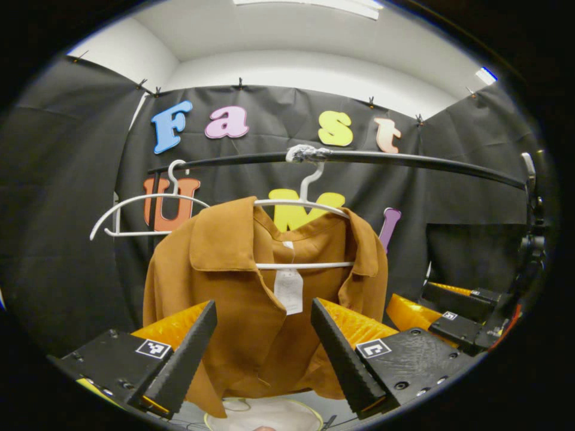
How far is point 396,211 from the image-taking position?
822 millimetres

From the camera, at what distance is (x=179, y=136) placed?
0.809m

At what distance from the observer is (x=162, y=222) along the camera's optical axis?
761 mm

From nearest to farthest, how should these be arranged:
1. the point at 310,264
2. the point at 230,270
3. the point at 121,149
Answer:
the point at 230,270 → the point at 310,264 → the point at 121,149

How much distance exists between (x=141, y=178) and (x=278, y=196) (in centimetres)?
72.6

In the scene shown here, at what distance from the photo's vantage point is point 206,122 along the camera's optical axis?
830mm

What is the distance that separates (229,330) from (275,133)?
88.8 centimetres

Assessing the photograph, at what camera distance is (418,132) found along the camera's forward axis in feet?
2.742

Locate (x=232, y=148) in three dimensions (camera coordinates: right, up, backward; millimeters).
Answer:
(-251, 362, -825)

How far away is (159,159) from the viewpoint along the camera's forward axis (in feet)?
2.596

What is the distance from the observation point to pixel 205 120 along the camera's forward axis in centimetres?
83.0

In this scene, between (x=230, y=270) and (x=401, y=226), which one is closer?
(x=230, y=270)

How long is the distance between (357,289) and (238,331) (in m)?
0.177

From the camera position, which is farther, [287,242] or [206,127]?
[206,127]

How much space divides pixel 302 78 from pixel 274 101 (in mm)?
364

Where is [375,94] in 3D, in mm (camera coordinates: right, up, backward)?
(607, 901, -928)

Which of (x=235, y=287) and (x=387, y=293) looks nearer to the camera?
(x=235, y=287)

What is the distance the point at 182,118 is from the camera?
2.649 ft

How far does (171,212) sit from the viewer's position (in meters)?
0.775

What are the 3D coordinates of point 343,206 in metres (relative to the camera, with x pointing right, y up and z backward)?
(0.243, 0.045, -0.804)

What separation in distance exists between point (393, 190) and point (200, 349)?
3.198 feet

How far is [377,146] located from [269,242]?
0.854 meters

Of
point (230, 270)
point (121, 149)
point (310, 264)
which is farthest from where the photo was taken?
point (121, 149)
